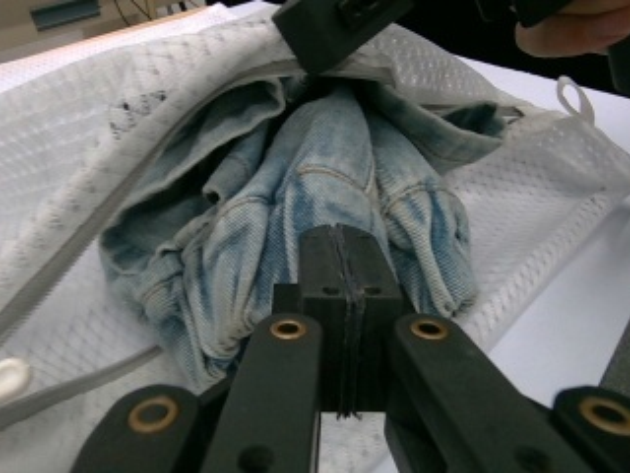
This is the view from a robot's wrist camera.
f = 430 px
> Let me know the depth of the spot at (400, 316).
approximately 79 millimeters
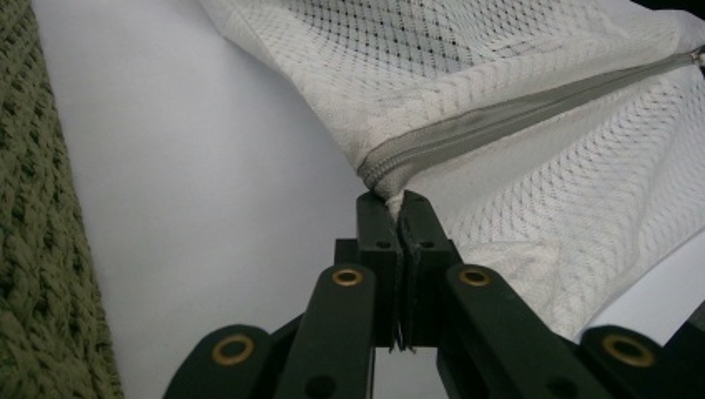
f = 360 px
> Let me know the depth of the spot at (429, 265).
approximately 77 millimeters
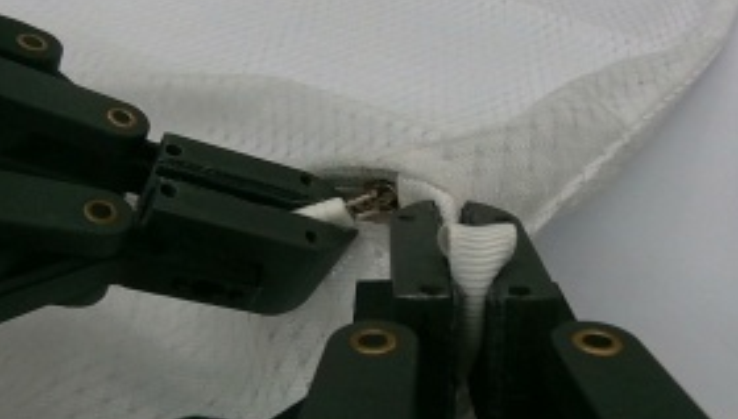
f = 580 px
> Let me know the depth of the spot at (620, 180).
approximately 209 millimeters
